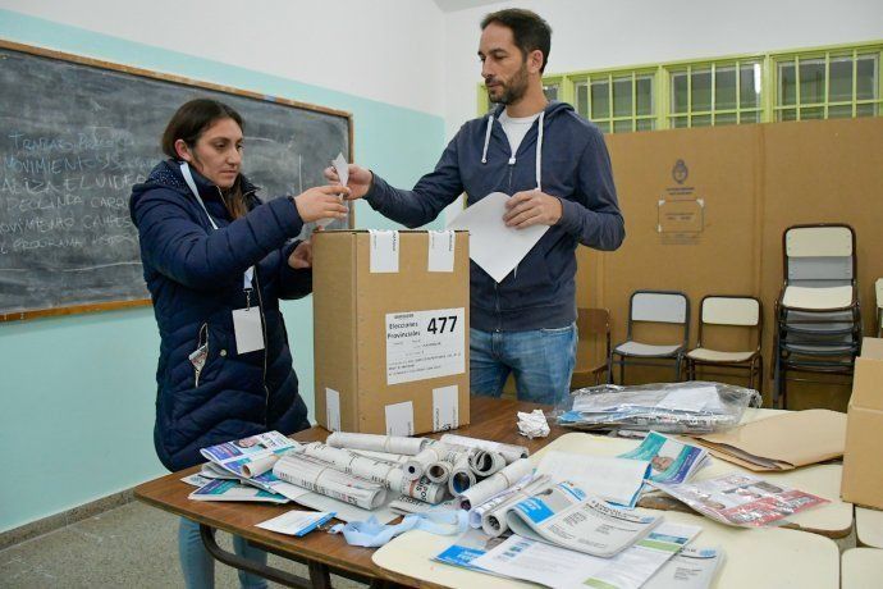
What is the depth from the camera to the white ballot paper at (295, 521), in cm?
100.8
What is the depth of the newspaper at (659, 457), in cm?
118.6
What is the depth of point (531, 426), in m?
1.402
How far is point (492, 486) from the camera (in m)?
1.035
